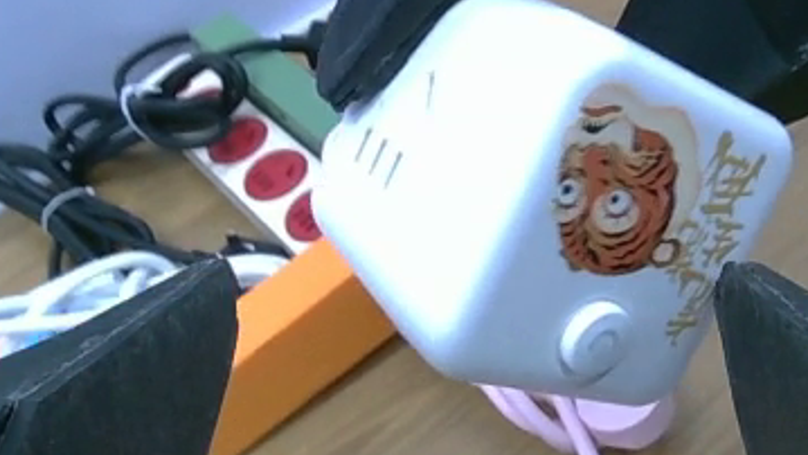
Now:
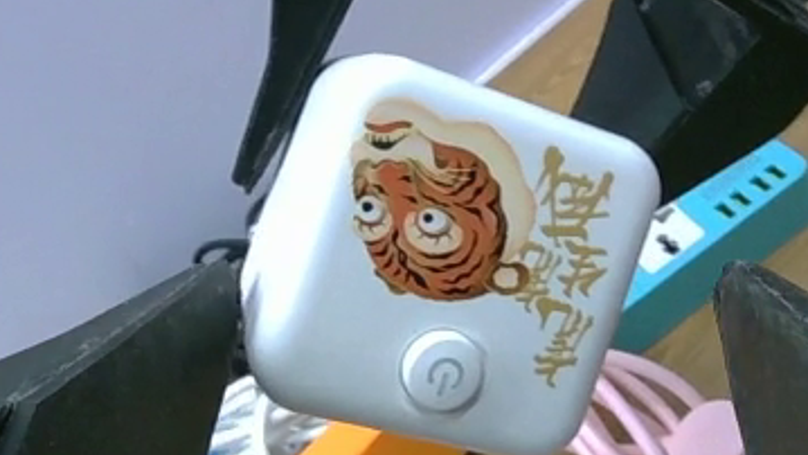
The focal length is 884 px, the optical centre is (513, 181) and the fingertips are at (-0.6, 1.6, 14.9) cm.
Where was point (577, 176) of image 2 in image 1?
[739, 158]
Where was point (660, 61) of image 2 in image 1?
[746, 5]
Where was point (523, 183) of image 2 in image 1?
[696, 165]
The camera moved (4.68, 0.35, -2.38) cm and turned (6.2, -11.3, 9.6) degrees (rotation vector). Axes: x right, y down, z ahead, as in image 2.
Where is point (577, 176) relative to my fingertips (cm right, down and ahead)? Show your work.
Match in image 1: (739, 158)
Lens distortion: small
Without the rotation = (739, 158) rotated by (-6.2, 11.3, -9.6) degrees = (937, 200)
Shift in x = 937 - 577 = 360 px
Pixels from centre = 937 - 513 = 424 px
Depth = (focal length * move right - pixels from centre * move ahead) / shift = (884 * 4.68 - 424 * (-2.38)) / 360 = (4137.12 - (-1009.12)) / 360 = 5146.24 / 360 = 14.3 cm
Right of the camera = (x - centre x) * depth / focal length = (577 - 513) * 14.3 / 884 = 1.0 cm
Down from the camera = (y - centre y) * depth / focal length = (176 - 181) * 14.3 / 884 = -0.1 cm
Offset = (right, down, depth) - fingertips = (1.0, -0.1, 14.3) - (-0.6, 1.6, 14.9) = (1.6, -1.7, -0.6) cm
Between the fingers? maybe
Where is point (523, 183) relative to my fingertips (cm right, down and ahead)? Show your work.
Match in image 1: (696, 165)
Lens distortion: small
Without the rotation = (696, 165) rotated by (-6.2, 11.3, -9.6) degrees = (891, 215)
Shift in x = 891 - 523 = 368 px
Pixels from centre = 891 - 513 = 378 px
Depth = (focal length * move right - pixels from centre * move ahead) / shift = (884 * 4.68 - 378 * (-2.38)) / 368 = (4137.12 - (-899.64)) / 368 = 5036.76 / 368 = 13.7 cm
Right of the camera = (x - centre x) * depth / focal length = (523 - 513) * 13.7 / 884 = 0.2 cm
Down from the camera = (y - centre y) * depth / focal length = (183 - 181) * 13.7 / 884 = 0.0 cm
Offset = (right, down, depth) - fingertips = (0.2, 0.0, 13.7) - (-0.6, 1.6, 14.9) = (0.8, -1.6, -1.2) cm
Between the fingers? no
